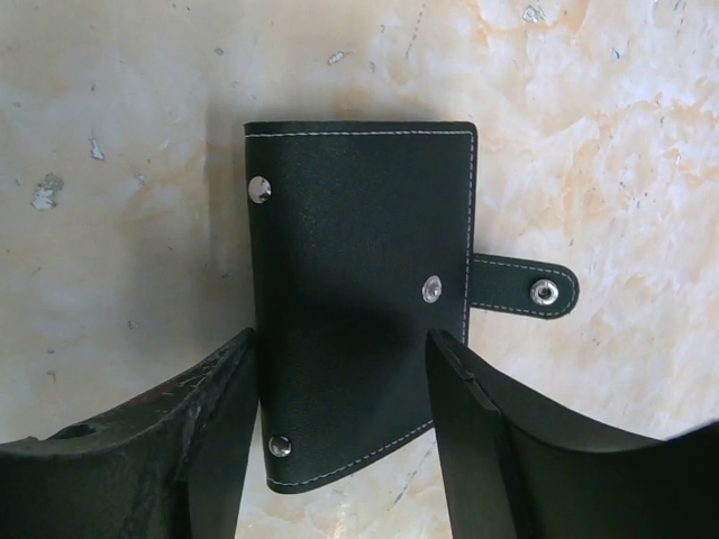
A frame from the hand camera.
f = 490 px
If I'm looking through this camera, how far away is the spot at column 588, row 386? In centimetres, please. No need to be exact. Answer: ~27cm.
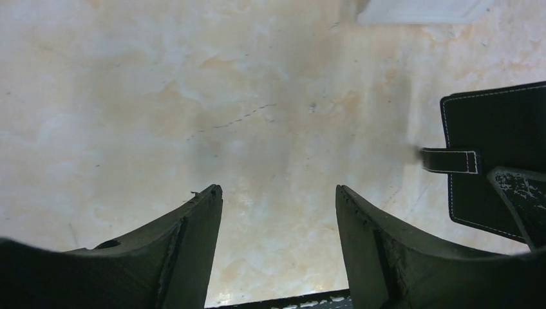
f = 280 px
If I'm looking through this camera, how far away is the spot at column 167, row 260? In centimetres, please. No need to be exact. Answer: ~8cm.
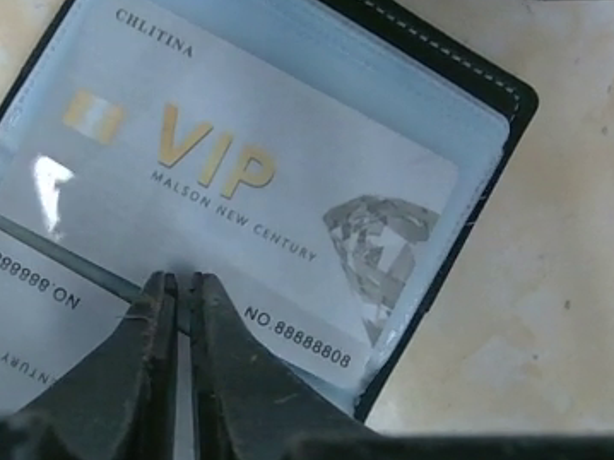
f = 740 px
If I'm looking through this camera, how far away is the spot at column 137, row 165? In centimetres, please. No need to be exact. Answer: ~15cm.
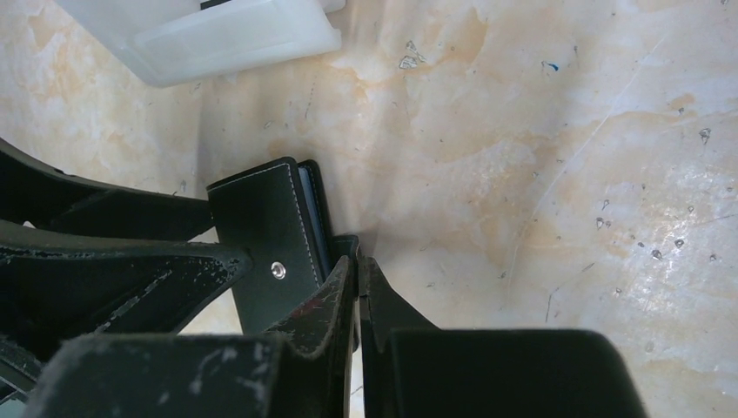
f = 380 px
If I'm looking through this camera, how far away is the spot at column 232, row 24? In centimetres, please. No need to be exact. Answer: ~16cm.
